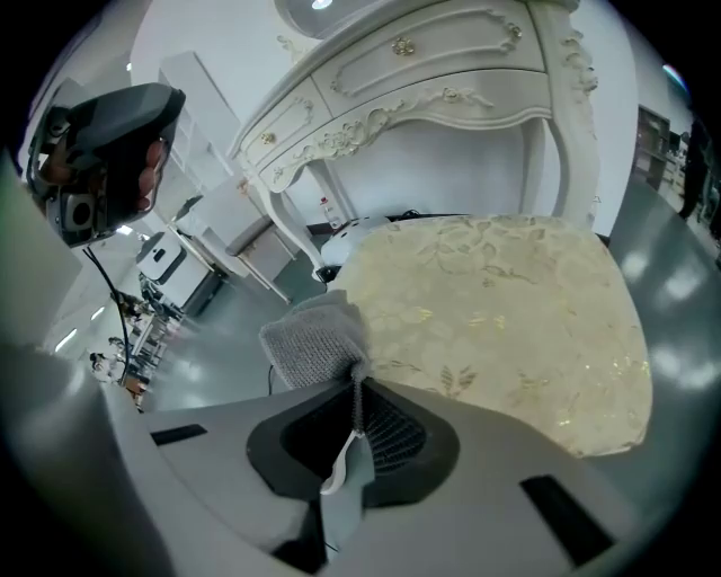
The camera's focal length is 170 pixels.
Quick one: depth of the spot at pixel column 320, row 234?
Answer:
133.3 cm.
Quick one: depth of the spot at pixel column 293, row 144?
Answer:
34.7 cm.
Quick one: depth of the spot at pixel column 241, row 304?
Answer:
118.9 cm.
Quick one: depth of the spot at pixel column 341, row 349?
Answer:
10.7 cm.
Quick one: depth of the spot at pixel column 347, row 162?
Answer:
74.8 cm.
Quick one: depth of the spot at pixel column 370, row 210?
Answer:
93.0 cm.
